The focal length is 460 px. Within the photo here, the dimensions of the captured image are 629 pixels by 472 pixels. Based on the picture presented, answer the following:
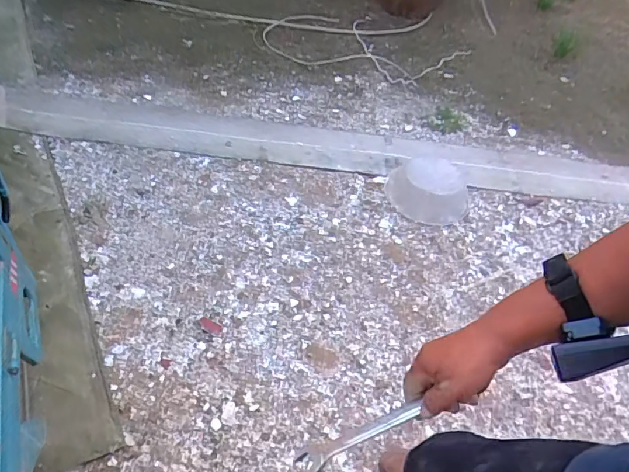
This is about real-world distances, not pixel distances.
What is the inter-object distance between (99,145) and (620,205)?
6.754 feet

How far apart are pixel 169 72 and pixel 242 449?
5.821 feet

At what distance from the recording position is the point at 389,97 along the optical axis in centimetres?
214.8

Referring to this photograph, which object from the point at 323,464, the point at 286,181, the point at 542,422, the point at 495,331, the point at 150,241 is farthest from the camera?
the point at 286,181

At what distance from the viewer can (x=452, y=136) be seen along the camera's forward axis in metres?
1.980

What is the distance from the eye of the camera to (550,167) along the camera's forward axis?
1.962 m

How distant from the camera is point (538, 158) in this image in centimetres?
198.3

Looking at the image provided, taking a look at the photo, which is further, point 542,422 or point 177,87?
point 177,87

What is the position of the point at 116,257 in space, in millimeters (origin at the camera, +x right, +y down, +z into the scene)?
(-632, 70, 1466)

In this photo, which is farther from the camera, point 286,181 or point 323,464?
point 286,181

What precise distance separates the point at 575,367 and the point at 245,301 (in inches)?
44.48

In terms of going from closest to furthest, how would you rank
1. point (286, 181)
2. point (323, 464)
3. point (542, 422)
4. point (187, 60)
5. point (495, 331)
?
point (495, 331) → point (323, 464) → point (542, 422) → point (286, 181) → point (187, 60)

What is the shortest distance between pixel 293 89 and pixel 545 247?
1.306 metres

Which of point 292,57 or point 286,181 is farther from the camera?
point 292,57

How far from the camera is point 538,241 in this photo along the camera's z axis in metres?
1.687

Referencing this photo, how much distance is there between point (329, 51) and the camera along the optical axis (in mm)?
2268

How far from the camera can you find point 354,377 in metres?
1.270

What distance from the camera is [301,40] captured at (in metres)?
2.276

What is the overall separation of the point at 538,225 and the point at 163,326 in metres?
1.361

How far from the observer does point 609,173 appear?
1948 mm

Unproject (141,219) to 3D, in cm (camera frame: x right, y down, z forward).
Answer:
(-60.0, -5.7, 159.3)

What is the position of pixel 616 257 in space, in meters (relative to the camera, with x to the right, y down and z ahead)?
(0.258, 0.019, 0.400)

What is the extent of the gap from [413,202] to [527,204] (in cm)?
44.5
